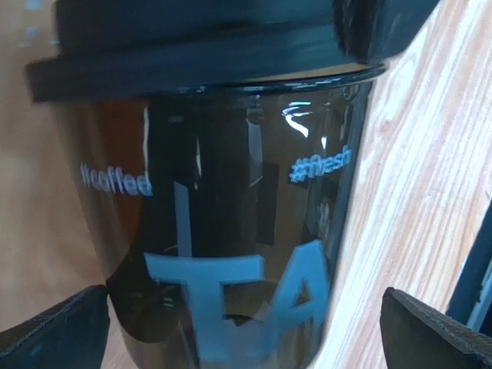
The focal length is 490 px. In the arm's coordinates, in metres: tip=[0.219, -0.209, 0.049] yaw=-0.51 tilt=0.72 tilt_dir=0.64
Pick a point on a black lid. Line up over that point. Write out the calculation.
Black lid: pixel (177, 29)
Spot straight below the gripper: (244, 304)
Offset right in the picture ≈ -0.027 m
Offset up in the picture ≈ 0.069 m
Picture right, in the arm's axes = (cos(yaw), sin(yaw)) = (cos(-0.51), sin(-0.51)) = (0.873, -0.488)
Picture up, in the arm's axes = (-sin(yaw), cos(yaw)) = (0.488, 0.873)
Move = offset right · picture right + offset up · picture up = -0.027 · (0.873, -0.488) + 0.069 · (0.488, 0.873) = (0.010, 0.073) m
Goal = tip + move = (0.219, -0.209) + (0.010, 0.073) = (0.229, -0.136) m
Distance to move = √(0.010² + 0.073²) = 0.074 m
Lined up already (within 0.02 m)? 0.074 ≥ 0.02, so no
